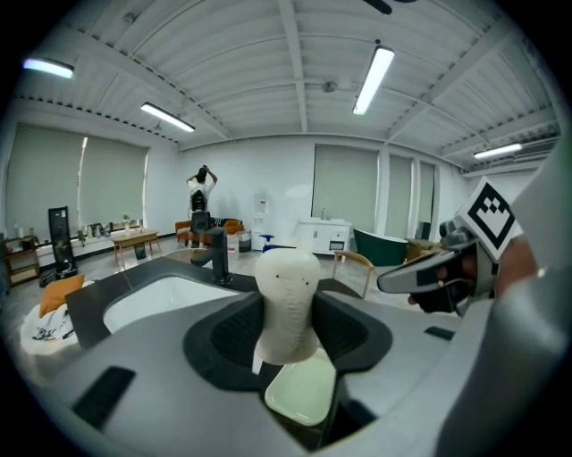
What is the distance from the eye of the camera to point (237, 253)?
7.588 feet

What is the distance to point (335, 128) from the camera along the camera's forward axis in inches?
93.59

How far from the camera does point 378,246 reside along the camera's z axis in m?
2.128

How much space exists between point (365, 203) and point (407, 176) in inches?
54.05

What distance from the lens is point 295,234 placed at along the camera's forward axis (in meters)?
2.991

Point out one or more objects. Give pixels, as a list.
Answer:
- pale-green soap dish (302, 394)

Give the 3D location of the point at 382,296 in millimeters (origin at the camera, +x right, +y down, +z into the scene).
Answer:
(1173, 845, 1342)

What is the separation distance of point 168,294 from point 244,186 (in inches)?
118.45

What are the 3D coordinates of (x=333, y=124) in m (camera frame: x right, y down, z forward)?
(0.994, -2.193, 2.328)

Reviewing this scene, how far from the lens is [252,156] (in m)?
2.916

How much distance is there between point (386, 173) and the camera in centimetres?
251.6

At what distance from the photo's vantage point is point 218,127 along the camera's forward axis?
7.595 ft

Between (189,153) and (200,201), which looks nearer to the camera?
(200,201)

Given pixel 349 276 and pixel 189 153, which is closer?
pixel 349 276

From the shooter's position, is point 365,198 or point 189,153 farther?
point 189,153

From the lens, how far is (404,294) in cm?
130.1

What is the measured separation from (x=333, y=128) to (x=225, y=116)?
226.4cm

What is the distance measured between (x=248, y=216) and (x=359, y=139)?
316.9 centimetres
